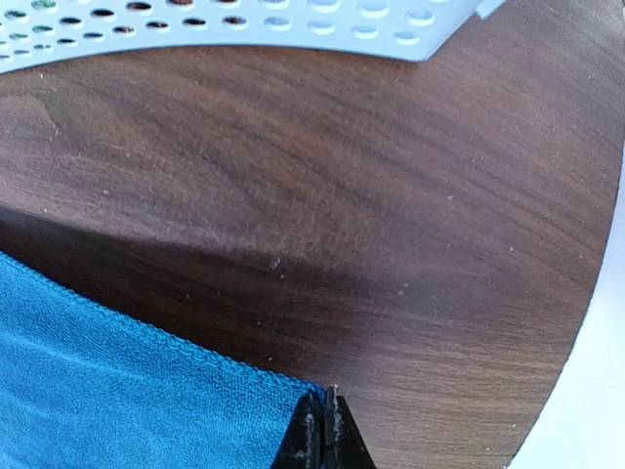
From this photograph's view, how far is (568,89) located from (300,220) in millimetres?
153

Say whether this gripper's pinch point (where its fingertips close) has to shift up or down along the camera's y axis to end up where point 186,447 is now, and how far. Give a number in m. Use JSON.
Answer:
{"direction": "down", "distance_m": 0.039}

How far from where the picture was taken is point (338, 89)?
4.81 inches

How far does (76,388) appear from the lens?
0.115 meters

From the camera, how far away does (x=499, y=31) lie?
0.122 metres

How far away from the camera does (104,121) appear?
4.67 inches

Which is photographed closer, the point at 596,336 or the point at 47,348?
the point at 47,348

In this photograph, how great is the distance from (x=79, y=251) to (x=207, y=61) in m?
0.100

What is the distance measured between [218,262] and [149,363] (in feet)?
0.164

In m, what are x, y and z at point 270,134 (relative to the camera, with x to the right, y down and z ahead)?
(-0.018, -0.038, 0.122)

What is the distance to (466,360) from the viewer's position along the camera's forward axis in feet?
0.434

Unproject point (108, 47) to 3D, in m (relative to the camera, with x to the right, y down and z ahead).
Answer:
(-0.088, -0.078, 0.106)

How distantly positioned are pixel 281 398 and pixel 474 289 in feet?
0.295

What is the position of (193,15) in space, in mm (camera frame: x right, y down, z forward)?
(-41, -72, 88)

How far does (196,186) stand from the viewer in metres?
0.123

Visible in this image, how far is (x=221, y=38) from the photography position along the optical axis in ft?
0.357

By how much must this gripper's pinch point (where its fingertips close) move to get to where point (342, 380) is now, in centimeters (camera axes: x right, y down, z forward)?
(0.9, 0.8, 3.8)

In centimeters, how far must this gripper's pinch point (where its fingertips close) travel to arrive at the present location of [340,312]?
4.3

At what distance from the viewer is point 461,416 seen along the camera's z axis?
0.442ft

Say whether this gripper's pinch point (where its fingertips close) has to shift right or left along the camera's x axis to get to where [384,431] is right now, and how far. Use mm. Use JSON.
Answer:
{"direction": "right", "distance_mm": 30}

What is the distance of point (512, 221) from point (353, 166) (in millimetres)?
75

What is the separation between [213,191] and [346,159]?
52 millimetres

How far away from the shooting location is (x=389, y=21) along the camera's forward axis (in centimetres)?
8.8
